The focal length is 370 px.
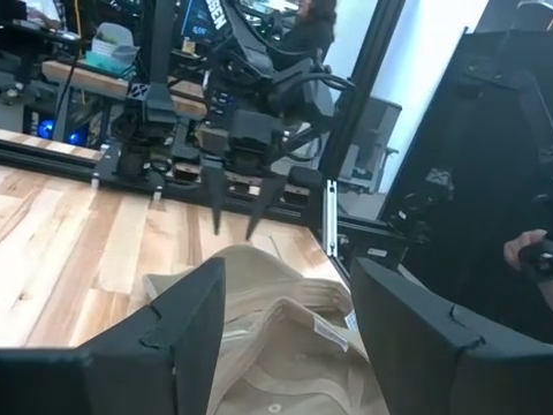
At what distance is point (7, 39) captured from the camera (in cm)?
328.7

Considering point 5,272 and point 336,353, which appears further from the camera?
point 5,272

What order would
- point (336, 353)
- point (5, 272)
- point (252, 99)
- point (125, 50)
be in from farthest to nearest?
point (125, 50), point (252, 99), point (5, 272), point (336, 353)

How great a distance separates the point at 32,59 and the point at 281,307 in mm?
4083

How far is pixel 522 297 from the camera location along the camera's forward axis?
1972 mm

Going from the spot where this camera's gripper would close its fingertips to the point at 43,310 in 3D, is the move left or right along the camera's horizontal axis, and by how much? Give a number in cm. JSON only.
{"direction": "left", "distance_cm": 23.0}

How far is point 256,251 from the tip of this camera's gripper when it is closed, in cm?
35.6

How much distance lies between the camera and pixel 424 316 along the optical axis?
71mm

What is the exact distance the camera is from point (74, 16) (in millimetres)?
3379

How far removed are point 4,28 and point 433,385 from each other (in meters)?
4.363

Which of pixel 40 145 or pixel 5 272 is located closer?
pixel 5 272

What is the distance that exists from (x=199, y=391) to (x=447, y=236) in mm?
2663

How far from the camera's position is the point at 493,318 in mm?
2107

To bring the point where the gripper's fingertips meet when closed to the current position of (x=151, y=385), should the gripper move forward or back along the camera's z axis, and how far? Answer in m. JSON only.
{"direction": "back", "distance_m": 0.060}

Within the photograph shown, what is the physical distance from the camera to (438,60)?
278.7 centimetres

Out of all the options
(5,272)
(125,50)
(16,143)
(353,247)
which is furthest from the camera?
(125,50)

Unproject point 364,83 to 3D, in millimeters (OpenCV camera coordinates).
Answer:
(156, -220, 673)

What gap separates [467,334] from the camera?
0.064m

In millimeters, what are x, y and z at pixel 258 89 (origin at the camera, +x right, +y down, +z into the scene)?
(-23, -150, 476)

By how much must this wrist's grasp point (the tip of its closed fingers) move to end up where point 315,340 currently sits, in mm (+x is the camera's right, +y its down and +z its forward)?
(28, 91, 203)

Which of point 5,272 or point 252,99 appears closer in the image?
point 5,272

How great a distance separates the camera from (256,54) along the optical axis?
1.616ft

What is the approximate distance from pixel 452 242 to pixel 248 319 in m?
2.350

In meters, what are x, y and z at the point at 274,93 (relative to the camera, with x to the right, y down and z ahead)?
(-0.003, -0.139, 0.461)

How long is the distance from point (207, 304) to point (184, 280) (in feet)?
0.033

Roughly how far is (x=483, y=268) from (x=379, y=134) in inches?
45.38

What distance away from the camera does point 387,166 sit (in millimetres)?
2974
